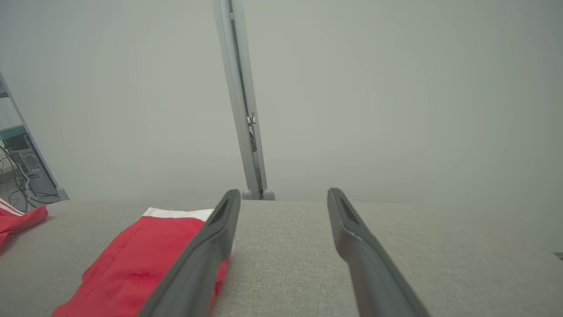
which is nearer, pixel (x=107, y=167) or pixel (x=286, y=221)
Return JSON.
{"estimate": "pixel (x=286, y=221)"}

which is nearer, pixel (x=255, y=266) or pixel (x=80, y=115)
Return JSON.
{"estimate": "pixel (x=255, y=266)"}

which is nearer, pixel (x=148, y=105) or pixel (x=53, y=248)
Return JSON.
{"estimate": "pixel (x=53, y=248)"}

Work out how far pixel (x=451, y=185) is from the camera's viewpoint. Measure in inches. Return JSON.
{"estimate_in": 23.2}

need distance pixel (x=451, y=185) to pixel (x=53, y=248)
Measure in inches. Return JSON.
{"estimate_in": 35.2}

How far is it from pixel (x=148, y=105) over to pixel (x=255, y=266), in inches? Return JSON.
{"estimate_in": 26.8}

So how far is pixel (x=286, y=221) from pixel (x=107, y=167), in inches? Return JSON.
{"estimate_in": 34.7}

